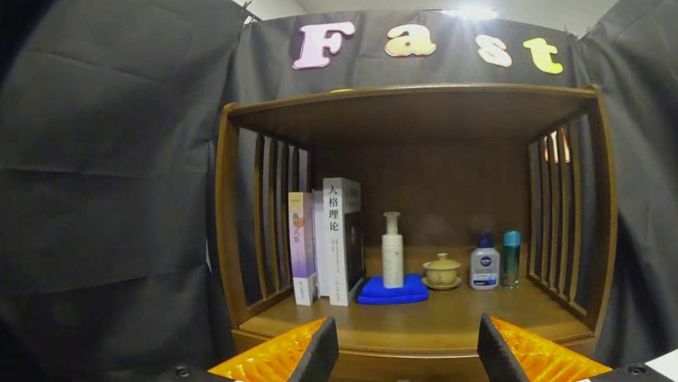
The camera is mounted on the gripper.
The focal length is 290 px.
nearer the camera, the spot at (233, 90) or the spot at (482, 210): The spot at (482, 210).
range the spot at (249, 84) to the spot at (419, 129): 94.3 cm.
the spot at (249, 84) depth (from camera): 117.8 cm.
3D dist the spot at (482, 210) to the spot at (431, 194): 13.1 cm.
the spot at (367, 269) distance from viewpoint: 68.1 cm.
